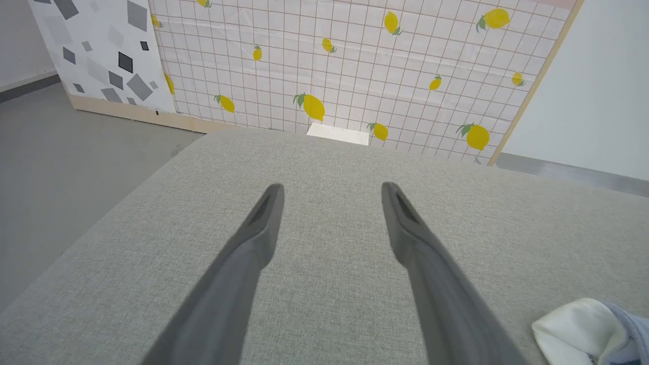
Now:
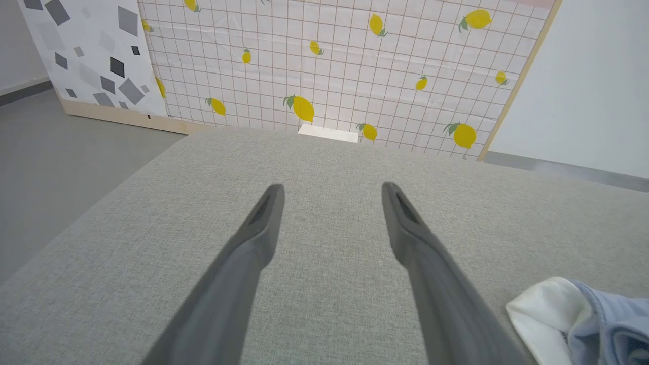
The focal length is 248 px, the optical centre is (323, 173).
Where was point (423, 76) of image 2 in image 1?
[437, 76]
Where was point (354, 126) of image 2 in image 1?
[364, 126]
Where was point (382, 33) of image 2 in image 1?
[397, 31]
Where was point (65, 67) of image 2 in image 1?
[73, 61]
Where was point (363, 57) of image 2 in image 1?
[377, 55]
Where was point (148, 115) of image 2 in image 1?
[156, 112]
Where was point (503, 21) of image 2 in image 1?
[522, 21]
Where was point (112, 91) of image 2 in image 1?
[120, 87]
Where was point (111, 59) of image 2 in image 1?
[120, 54]
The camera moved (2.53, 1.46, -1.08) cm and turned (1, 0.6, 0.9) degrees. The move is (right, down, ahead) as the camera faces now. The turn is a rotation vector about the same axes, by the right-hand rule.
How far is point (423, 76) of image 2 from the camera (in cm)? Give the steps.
Match in image 1: (437, 76)
Lens distortion: small
With the camera's turn undone = (437, 76) rotated by (-1, -0.6, -0.9) degrees = (432, 80)
Shift in x = 432 - 423 = 9 px, too small to triangulate
Estimated depth ≈ 80.2 cm
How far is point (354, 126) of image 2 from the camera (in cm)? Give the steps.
Match in image 1: (364, 126)
Lens distortion: small
With the camera's turn undone = (364, 126) rotated by (-1, -0.6, -0.9) degrees = (361, 130)
Shift in x = 361 - 354 = 7 px, too small to triangulate
Estimated depth ≈ 93.9 cm
